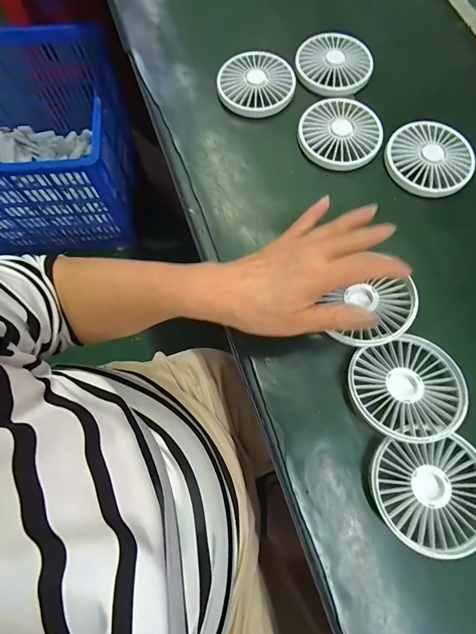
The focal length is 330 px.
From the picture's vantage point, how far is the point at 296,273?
0.24 metres

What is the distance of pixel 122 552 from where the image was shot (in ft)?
0.62

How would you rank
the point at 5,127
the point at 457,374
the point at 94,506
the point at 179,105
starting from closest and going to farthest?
the point at 94,506 → the point at 457,374 → the point at 179,105 → the point at 5,127

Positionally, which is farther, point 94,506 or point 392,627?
point 392,627

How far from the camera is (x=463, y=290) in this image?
328mm

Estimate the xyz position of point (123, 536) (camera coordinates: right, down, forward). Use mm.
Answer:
(-66, 127, 193)

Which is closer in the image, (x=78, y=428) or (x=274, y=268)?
(x=78, y=428)

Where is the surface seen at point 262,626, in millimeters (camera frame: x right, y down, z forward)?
(30, 386, 420)

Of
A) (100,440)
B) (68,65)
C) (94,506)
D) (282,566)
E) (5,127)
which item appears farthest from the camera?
(5,127)

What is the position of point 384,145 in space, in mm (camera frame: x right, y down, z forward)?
(155, -181, 348)

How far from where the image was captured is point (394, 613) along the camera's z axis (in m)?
0.24

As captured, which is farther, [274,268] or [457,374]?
[457,374]

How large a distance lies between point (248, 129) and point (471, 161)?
235mm

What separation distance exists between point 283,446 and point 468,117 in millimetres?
413

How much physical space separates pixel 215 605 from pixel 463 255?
39.4 centimetres

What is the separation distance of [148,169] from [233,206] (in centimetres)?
86.1

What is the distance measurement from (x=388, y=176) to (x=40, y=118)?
1246mm

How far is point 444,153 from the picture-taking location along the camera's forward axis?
0.34 meters

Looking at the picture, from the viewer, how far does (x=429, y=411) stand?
26.9 cm

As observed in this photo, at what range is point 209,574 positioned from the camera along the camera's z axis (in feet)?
0.92

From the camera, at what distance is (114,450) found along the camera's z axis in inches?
8.54

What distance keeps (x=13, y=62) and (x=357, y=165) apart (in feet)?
3.64

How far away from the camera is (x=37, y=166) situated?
29.40 inches
